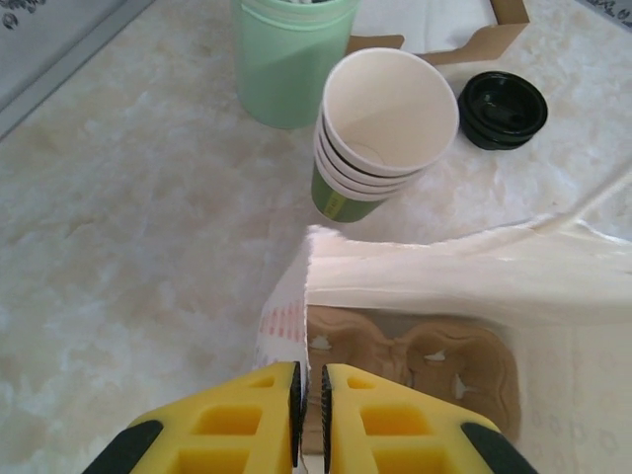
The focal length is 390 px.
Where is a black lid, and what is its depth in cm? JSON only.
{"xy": [504, 109], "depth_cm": 42.0}
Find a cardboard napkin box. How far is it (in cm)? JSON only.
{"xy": [490, 41], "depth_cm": 42.6}
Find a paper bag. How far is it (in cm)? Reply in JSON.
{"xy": [576, 404], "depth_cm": 22.5}
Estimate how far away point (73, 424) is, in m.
0.314
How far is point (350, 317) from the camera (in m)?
0.313
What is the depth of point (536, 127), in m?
0.397
